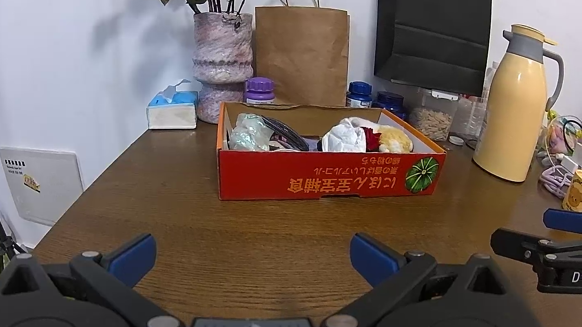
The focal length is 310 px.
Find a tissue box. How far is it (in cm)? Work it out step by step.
Location: (177, 113)
Edges: (172, 97), (172, 129)
Span in pixels = 129 - 97 = 32 px
Physical span ≈ 6.7 cm
Distance = focal length × physical span / span in pixels = 310 × 6.7 / 32 = 64.9 cm
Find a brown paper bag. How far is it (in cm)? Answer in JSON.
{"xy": [302, 44], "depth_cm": 60.2}
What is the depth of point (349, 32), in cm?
61.7
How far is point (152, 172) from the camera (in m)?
0.445
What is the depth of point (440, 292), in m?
0.082
